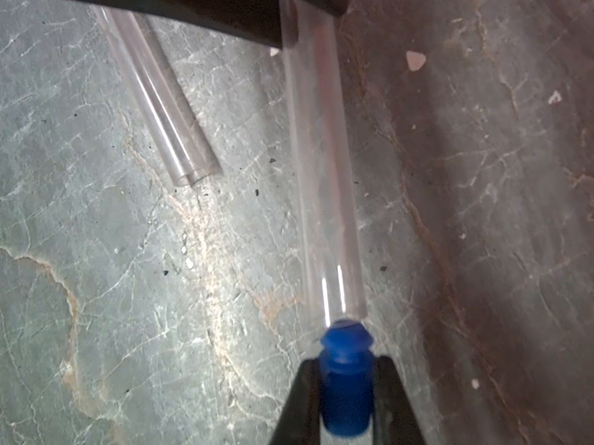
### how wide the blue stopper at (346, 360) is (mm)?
around 12 mm

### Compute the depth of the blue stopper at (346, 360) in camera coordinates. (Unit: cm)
around 8.9 cm

